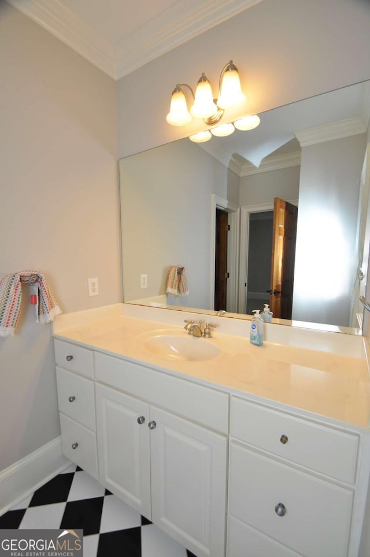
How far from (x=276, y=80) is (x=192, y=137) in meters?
0.49

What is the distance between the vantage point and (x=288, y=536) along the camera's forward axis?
30.3 inches

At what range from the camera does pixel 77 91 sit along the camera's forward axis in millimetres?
1467

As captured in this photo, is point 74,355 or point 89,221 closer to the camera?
point 74,355

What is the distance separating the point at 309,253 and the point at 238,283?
39 cm

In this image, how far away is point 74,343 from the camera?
4.33ft

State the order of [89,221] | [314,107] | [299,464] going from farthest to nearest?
[89,221]
[314,107]
[299,464]

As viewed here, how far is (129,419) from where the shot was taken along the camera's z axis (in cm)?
112

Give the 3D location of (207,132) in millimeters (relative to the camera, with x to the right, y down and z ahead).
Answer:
(123, -809, 1356)

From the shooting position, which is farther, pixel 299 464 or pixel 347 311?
pixel 347 311

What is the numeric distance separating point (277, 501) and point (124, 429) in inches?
26.8

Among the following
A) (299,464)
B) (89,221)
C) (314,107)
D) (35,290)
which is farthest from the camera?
(89,221)

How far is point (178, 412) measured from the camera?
0.96 metres

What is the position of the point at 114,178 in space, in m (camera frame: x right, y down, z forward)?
(-0.50, -0.70, 1.72)

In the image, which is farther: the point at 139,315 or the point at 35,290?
the point at 139,315

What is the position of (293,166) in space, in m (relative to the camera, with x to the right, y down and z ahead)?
(0.51, -0.53, 1.16)

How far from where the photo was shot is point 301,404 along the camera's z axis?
0.72 m

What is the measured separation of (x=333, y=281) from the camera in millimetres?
1103

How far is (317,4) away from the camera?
1011 mm

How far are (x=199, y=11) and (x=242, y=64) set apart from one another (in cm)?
39

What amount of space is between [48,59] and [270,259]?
159 centimetres

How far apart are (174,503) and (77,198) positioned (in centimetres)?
161

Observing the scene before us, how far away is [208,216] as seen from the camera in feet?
4.81
